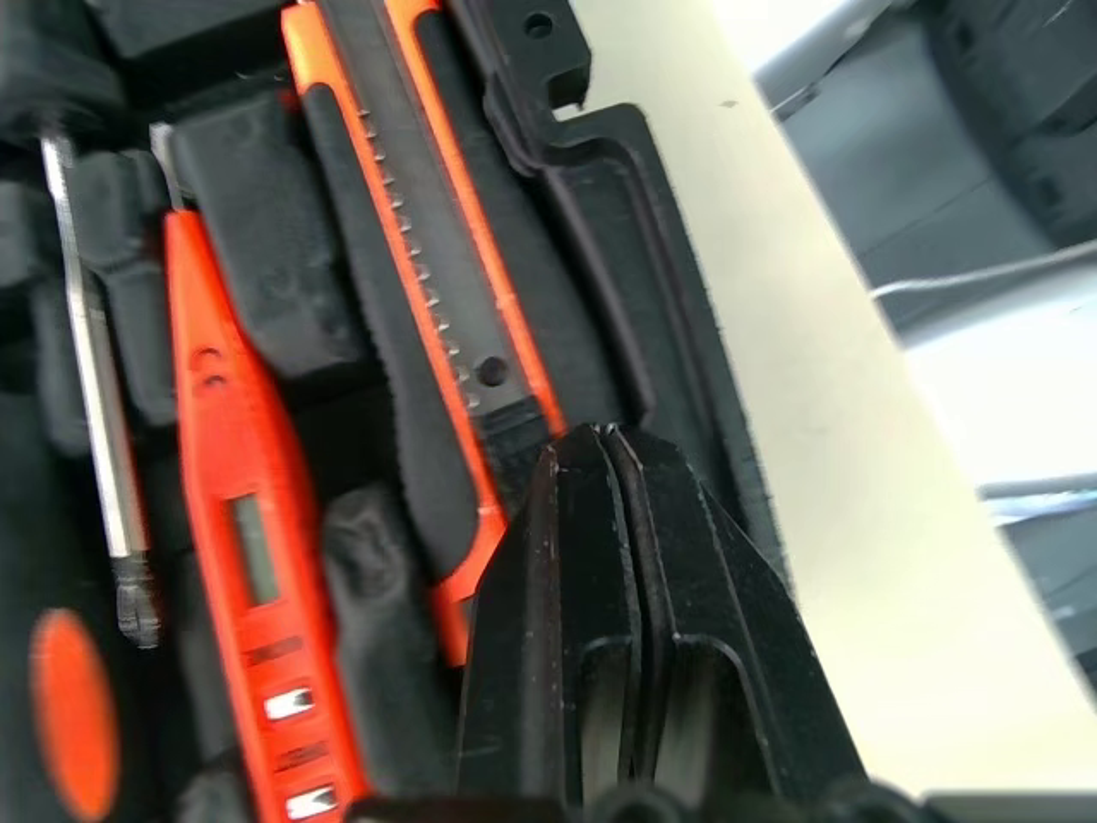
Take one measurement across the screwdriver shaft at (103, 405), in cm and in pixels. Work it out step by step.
Real size ≈ 9.2 cm
Edges: (58, 130), (144, 648)
Size in the image = √((144 - 58)² + (648 - 130)²) = 525 px
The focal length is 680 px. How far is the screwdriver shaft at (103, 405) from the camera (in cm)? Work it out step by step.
Distance from the camera = focal length × real size / size in the image = 680 × 9.2 / 525 = 11.9 cm
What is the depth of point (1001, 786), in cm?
11.3
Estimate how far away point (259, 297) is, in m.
0.108
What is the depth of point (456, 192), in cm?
11.1
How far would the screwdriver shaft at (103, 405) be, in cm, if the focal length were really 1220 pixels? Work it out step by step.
Distance from the camera = focal length × real size / size in the image = 1220 × 9.2 / 525 = 21.4 cm
